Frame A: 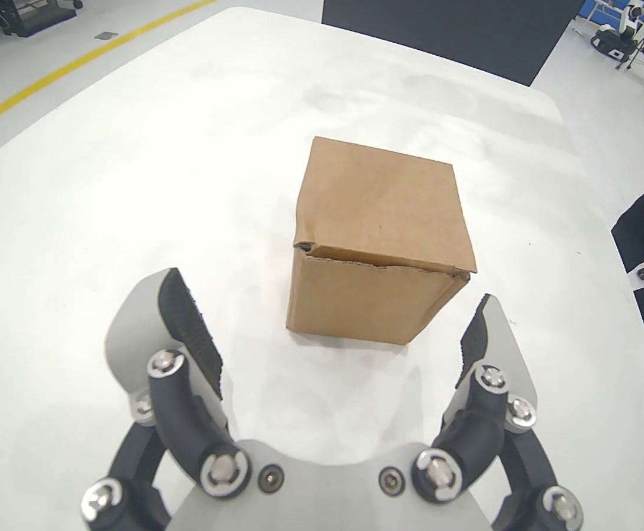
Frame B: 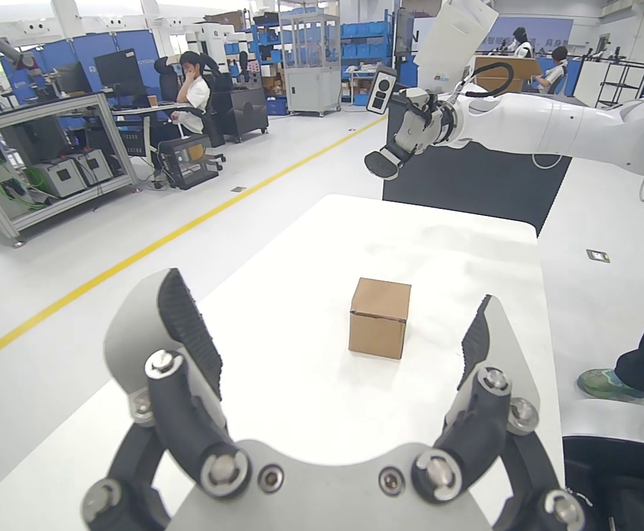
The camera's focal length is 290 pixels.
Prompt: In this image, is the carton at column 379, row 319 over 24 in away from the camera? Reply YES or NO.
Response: NO

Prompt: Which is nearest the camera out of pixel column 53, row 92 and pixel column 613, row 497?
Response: pixel column 613, row 497

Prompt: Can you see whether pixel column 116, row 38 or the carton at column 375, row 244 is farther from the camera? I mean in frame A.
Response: pixel column 116, row 38

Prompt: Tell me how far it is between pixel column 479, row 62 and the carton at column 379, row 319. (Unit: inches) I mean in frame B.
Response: 49.7

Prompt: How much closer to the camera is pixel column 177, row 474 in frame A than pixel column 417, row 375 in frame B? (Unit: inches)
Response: 10.2

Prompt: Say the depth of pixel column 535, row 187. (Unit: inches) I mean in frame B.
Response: 44.0

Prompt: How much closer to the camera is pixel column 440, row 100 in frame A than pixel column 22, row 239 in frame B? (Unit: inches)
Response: 75.5

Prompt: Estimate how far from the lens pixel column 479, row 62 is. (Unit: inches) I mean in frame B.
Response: 43.5

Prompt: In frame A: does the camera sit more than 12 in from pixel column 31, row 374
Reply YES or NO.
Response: NO

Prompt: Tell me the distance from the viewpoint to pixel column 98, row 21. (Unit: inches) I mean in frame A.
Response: 80.7

